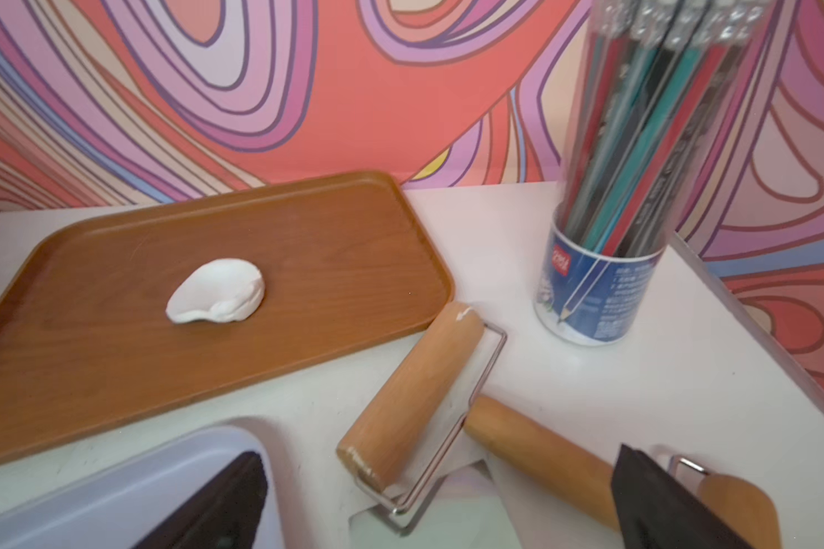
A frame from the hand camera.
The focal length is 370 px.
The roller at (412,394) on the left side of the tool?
Yes.

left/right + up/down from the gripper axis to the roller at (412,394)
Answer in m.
It's 0.020 m left and 0.063 m down.

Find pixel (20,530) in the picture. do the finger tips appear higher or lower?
The finger tips are higher in the picture.

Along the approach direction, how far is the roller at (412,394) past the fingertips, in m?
0.088 m or so.

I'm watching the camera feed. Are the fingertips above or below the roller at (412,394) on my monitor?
The fingertips appear below the roller at (412,394) in the image.

